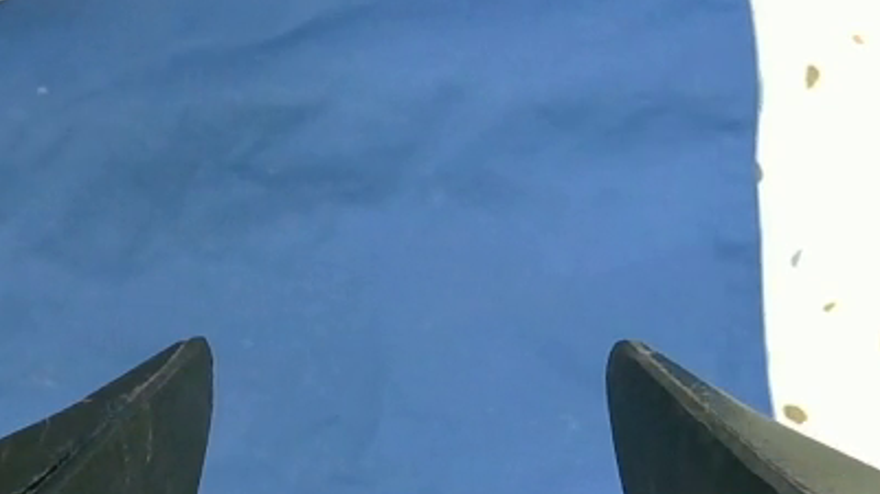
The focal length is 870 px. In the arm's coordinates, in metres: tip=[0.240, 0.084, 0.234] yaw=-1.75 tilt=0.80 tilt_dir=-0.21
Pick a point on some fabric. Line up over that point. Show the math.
Fabric: at (358, 86)
Spot straight below the gripper: (396, 261)
Gap right in the picture ≈ -0.016 m
Gap up in the picture ≈ 0.071 m
Picture right, in the arm's axes = (cos(yaw), sin(yaw)) = (cos(-1.75), sin(-1.75)) = (-0.178, -0.984)
Picture up, in the arm's axes = (-sin(yaw), cos(yaw)) = (0.984, -0.178)
Move = gap right * picture right + gap up * picture up = -0.016 * (-0.178, -0.984) + 0.071 * (0.984, -0.178) = (0.073, 0.003) m
New position = tip + move = (0.240, 0.084) + (0.073, 0.003) = (0.313, 0.087) m
Distance to move = sqrt(0.073^2 + 0.003^2) = 0.073 m
Lined up before moving (within 0.02 m)? 0.073 >= 0.02, so no
